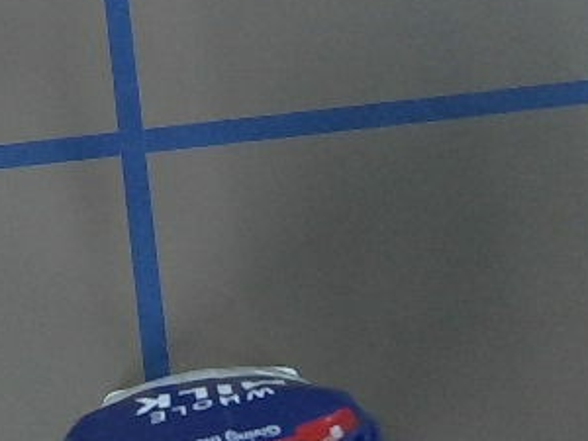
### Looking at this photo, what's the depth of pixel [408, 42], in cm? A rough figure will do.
38 centimetres

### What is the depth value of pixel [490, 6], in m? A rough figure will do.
0.39 metres

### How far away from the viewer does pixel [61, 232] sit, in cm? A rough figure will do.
35 centimetres

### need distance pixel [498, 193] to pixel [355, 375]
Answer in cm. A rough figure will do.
9 centimetres

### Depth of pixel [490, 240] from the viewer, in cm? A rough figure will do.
37 centimetres

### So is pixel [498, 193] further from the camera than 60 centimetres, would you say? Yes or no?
no

